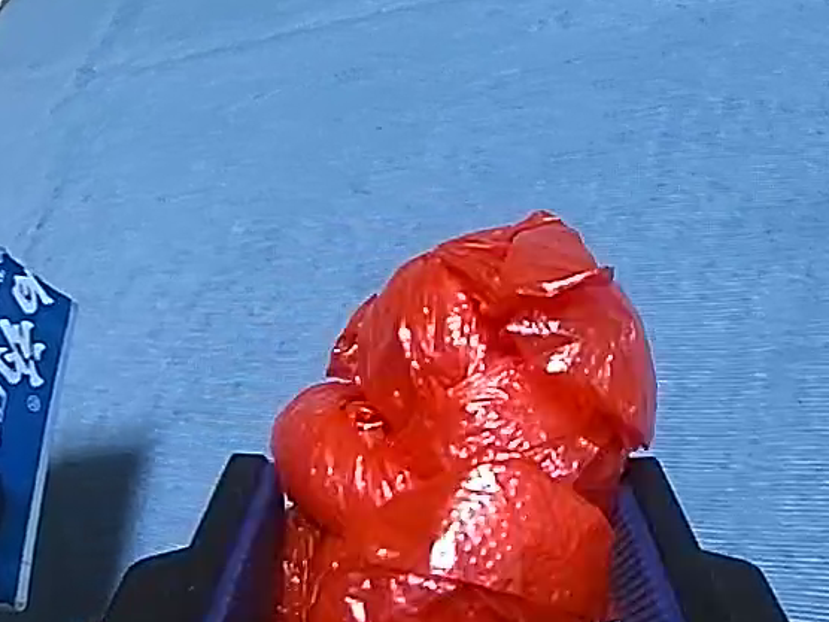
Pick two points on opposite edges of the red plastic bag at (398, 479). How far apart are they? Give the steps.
True size ≈ 4.4 cm
Edges: (272, 451), (610, 527)
Size in pixels = √((610 - 272)² + (527 - 451)²) = 346 px
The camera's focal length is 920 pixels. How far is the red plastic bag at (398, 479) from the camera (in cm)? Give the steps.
Depth = focal length × true size / size in pixels = 920 × 4.4 / 346 = 11.7 cm
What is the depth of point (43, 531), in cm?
28.9
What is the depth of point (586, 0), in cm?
34.9
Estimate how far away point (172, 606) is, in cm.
8.2
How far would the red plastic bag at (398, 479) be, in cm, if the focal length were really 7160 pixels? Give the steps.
Depth = focal length × true size / size in pixels = 7160 × 4.4 / 346 = 91.1 cm
